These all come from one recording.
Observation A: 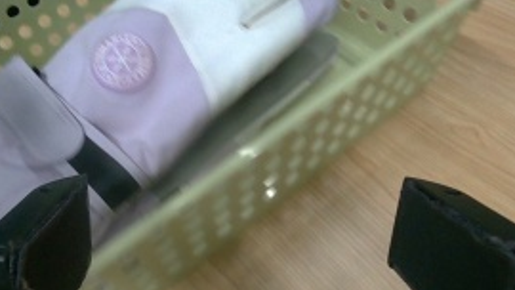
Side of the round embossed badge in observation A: left.
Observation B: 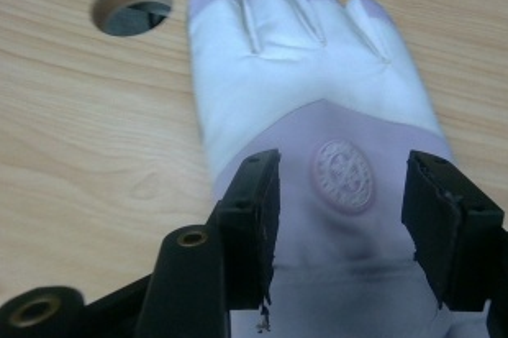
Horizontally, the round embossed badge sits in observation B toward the right.
